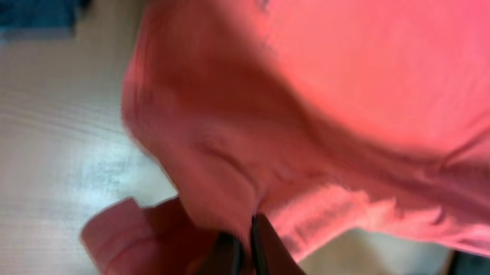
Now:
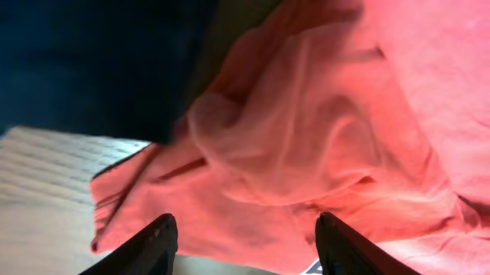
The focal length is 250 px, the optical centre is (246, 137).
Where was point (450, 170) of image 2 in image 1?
[309, 95]
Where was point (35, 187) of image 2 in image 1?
[8, 121]
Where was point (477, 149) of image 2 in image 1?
[322, 79]
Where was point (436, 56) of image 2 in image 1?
[271, 17]
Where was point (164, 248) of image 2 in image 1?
on the gripper
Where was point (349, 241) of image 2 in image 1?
on the gripper
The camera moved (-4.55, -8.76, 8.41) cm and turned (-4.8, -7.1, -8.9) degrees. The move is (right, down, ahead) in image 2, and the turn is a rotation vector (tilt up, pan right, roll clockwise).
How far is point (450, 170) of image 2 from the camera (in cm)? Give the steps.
In image 1: (309, 95)
Lens distortion: small
With the camera's turn undone = (309, 95) rotated by (4.8, 7.1, 8.9) degrees = (352, 84)
Parallax in x = 352 - 450 = -98 px
Pixels from centre = 352 - 246 = 106 px
Depth = (focal length * move right - pixels from centre * move ahead) / parallax = (250 * (-4.55) - 106 * 8.41) / (-98) = (-1137.5 - 891.46) / (-98) = -2028.96 / (-98) = 20.7 cm
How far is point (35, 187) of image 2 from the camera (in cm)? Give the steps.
In image 1: (8, 121)
Lens distortion: small
With the camera's turn undone = (8, 121) rotated by (4.8, 7.1, 8.9) degrees = (64, 71)
Parallax in y = 71 - 187 = -116 px
Pixels from centre = 71 - 137 = -66 px
Depth = (focal length * move down - pixels from centre * move ahead) / parallax = (250 * (-8.76) - (-66) * 8.41) / (-116) = (-2190 - (-555.06)) / (-116) = -1634.94 / (-116) = 14.1 cm
